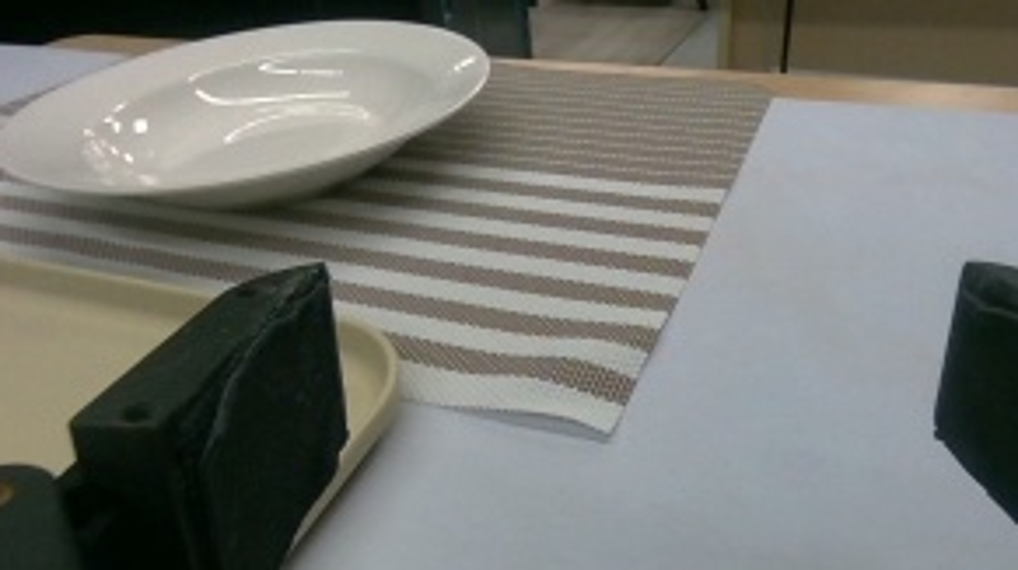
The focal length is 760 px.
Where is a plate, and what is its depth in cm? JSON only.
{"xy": [246, 103], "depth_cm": 40.3}
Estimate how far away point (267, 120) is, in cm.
39.5
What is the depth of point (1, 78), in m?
0.508
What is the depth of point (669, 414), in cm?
20.9
